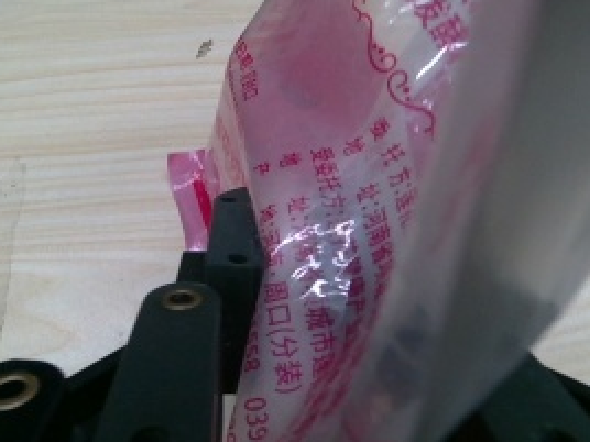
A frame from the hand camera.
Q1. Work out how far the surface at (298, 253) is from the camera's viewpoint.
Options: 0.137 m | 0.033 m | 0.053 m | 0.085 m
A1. 0.085 m

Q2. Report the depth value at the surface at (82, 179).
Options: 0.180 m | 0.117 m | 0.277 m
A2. 0.180 m

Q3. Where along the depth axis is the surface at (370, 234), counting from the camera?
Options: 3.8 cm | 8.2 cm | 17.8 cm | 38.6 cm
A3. 8.2 cm

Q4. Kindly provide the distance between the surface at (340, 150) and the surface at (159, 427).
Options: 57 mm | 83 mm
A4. 57 mm

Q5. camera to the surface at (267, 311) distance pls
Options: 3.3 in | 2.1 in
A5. 3.3 in

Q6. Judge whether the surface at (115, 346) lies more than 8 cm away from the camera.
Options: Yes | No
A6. Yes

